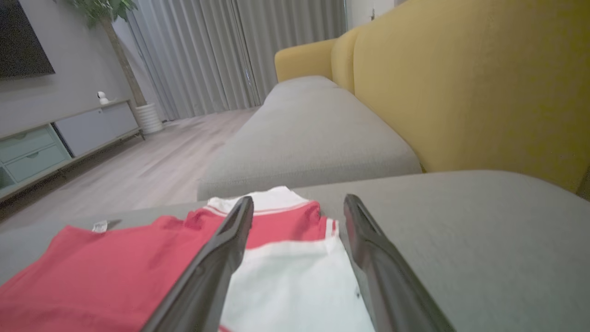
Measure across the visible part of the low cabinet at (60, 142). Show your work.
Actual size: about 35.0 cm
Edge pixels: (50, 121), (70, 163)
Apparent size = sqrt((70 - 50)^2 + (163 - 121)^2) = 47 px
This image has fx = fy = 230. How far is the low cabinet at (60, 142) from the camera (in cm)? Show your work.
Distance = focal length * actual size / apparent size = 230 * 35.0 / 47 = 171.3 cm
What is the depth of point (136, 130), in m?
2.603
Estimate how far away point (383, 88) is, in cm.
82.0
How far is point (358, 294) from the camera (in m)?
0.183
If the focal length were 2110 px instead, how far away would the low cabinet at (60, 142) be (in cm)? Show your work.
Distance = focal length * actual size / apparent size = 2110 * 35.0 / 47 = 1571.3 cm
